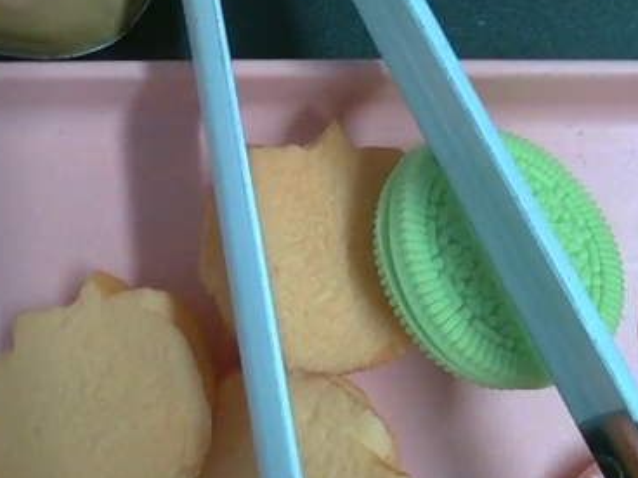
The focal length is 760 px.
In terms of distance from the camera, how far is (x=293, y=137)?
0.134m

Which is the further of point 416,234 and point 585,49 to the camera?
point 585,49

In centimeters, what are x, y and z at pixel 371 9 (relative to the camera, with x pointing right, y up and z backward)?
(0.8, 3.3, -11.2)

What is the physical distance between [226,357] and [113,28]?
6.1 centimetres

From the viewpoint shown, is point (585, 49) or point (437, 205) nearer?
point (437, 205)

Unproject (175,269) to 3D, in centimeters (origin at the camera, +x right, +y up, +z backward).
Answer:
(-2.6, -0.6, -13.5)

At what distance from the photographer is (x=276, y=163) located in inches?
4.79

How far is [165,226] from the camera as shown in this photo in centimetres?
13.6

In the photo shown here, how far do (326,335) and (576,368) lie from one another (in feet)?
0.127

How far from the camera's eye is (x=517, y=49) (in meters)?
0.140

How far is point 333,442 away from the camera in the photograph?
0.116m

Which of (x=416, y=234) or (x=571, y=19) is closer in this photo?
(x=416, y=234)

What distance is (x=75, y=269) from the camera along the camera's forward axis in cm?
13.6

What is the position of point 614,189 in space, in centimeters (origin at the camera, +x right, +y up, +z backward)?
(5.3, 0.9, -13.6)

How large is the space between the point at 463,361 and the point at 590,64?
0.184 ft

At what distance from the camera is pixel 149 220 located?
0.446 ft

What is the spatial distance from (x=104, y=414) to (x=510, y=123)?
85mm

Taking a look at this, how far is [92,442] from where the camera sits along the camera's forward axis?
0.117 meters

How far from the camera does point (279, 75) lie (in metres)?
0.128

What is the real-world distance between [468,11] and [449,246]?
0.052 metres

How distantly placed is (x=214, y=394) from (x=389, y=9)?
65 millimetres
